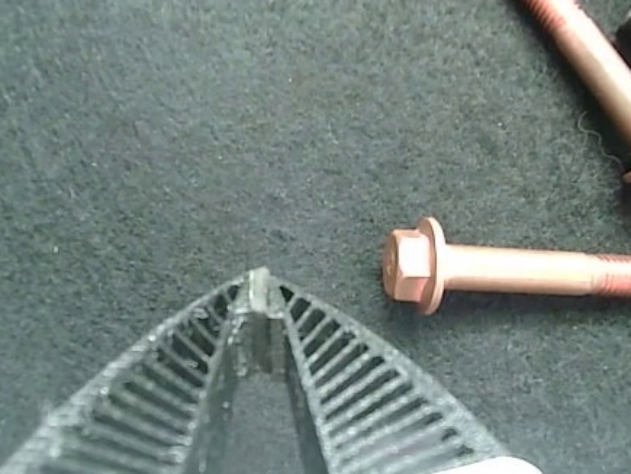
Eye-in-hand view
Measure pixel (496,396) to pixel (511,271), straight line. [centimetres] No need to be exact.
3
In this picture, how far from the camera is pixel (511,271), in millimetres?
134
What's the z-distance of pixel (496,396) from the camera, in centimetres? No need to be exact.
14
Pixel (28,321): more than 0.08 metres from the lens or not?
yes
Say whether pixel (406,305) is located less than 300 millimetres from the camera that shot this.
yes
